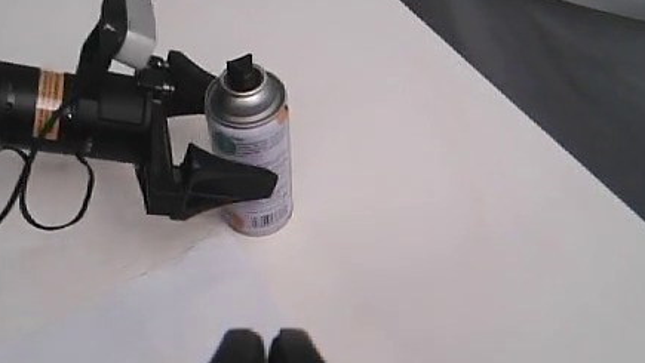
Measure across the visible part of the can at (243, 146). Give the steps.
Real span ≈ 5.4 cm
Edge pixels: (214, 151), (289, 140)
Span in pixels = √((289 − 214)² + (151 − 140)²) = 76 px
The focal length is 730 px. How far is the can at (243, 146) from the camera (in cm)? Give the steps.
Distance from the camera = focal length × real span ÷ span in pixels = 730 × 5.4 ÷ 76 = 51.9 cm
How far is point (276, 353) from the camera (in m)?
0.11
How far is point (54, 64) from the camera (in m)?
0.74
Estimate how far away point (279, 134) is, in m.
0.51
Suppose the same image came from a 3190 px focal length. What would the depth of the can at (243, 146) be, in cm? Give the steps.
Distance from the camera = focal length × real span ÷ span in pixels = 3190 × 5.4 ÷ 76 = 226.7 cm
